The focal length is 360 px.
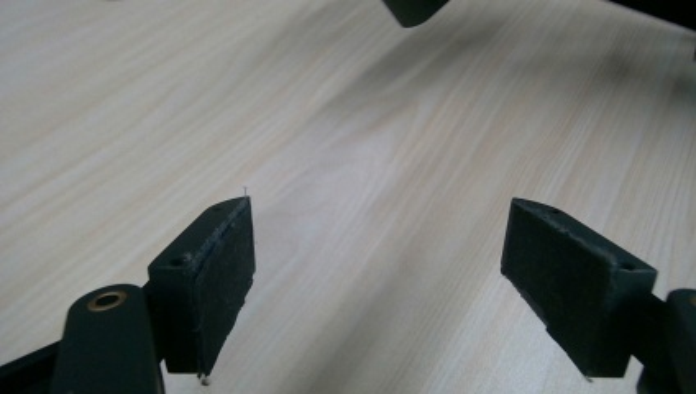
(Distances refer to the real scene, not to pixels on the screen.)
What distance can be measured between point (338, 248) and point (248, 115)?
0.358 ft

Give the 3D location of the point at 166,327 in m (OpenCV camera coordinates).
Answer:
(-0.034, 0.025, 0.067)

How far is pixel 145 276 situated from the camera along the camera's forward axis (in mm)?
173

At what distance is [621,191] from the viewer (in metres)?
0.205

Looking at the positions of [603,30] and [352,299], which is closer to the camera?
[352,299]

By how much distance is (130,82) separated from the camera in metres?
0.243

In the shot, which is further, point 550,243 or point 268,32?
point 268,32

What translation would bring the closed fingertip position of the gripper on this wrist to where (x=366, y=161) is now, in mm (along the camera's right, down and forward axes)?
(1, -29, 98)

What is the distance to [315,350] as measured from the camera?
0.158 meters

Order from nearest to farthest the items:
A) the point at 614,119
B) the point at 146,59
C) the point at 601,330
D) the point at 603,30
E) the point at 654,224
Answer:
1. the point at 601,330
2. the point at 654,224
3. the point at 614,119
4. the point at 146,59
5. the point at 603,30

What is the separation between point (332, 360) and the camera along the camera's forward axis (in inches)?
6.15

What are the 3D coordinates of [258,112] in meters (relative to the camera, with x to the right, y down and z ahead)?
(-0.058, -0.055, 0.231)

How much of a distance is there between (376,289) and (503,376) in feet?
0.216

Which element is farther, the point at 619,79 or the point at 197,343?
the point at 619,79

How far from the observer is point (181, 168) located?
0.207 m

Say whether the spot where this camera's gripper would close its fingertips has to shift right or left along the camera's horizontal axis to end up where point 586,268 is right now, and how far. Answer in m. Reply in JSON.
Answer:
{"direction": "right", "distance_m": 0.038}

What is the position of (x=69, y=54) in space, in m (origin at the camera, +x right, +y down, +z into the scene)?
(-0.202, -0.104, 0.257)

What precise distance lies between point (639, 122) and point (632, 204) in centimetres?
7.0

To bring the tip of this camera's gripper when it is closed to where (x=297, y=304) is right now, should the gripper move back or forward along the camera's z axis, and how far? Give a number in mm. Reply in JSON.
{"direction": "forward", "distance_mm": 55}

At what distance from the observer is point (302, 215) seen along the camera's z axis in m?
0.192

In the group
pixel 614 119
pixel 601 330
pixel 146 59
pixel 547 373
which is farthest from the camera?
pixel 146 59

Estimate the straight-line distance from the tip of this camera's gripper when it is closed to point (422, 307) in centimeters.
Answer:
7.6

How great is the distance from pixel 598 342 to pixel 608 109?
231 mm

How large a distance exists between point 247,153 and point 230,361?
0.115m

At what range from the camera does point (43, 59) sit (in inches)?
9.95

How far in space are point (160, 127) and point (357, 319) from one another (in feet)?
0.553

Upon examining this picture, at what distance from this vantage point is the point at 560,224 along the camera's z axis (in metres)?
0.079
